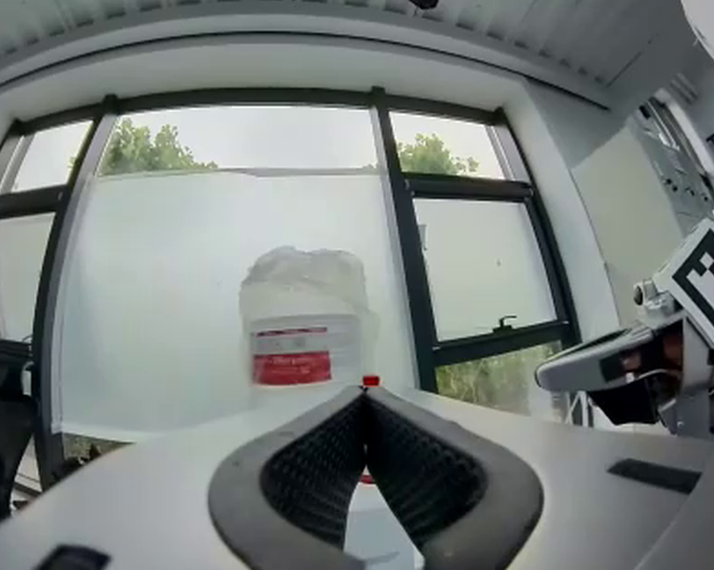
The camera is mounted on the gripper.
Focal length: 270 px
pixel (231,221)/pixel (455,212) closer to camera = pixel (231,221)
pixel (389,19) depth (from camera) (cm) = 112
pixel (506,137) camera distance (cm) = 158
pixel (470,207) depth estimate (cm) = 137
